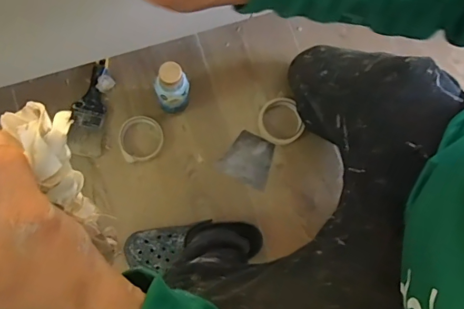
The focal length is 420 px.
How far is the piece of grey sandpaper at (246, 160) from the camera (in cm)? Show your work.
Edge pixels: (217, 161), (265, 186)
Physical span: about 11.3 cm
Apparent span = sqrt((265 - 217)^2 + (186 - 161)^2) = 54 px
Depth = focal length * physical span / apparent span = 420 * 11.3 / 54 = 87.9 cm
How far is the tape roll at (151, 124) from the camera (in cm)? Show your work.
Edge pixels: (141, 115), (141, 161)
Physical span: about 9.3 cm
Apparent span = 161 - 115 = 46 px
Depth = focal length * physical span / apparent span = 420 * 9.3 / 46 = 84.9 cm
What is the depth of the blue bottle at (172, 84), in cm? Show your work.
Edge pixels: (172, 61), (172, 113)
Physical span: about 9.8 cm
Apparent span = 113 - 61 = 52 px
Depth = focal length * physical span / apparent span = 420 * 9.8 / 52 = 79.2 cm
